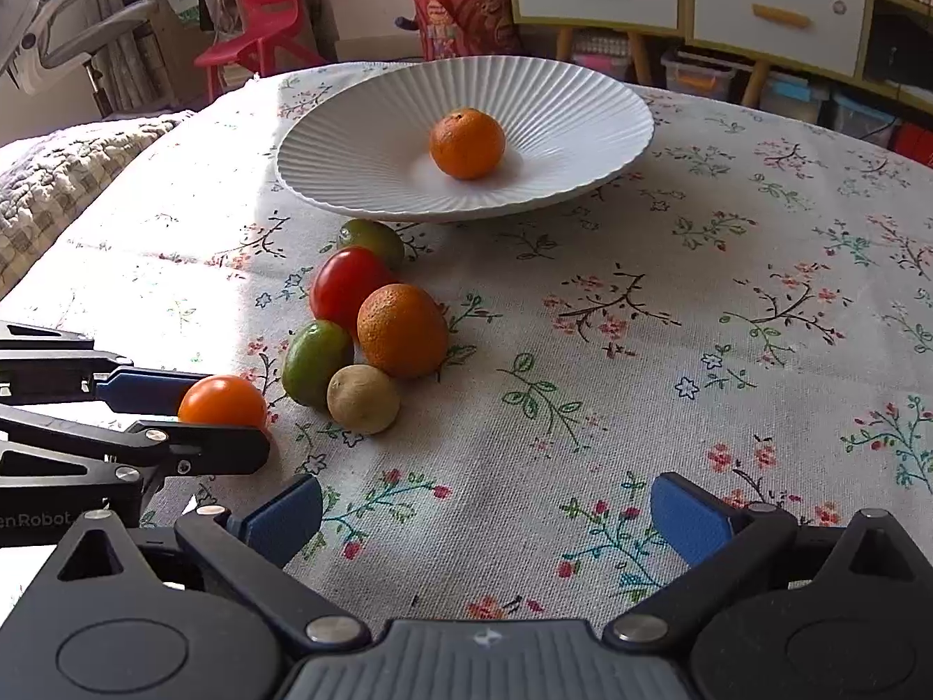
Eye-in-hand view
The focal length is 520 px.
The white ribbed plate near (356, 157) and the orange near (403, 331) are 16 cm apart.
A gripper closing on the orange near (403, 331) needs an opening of about 3 cm.
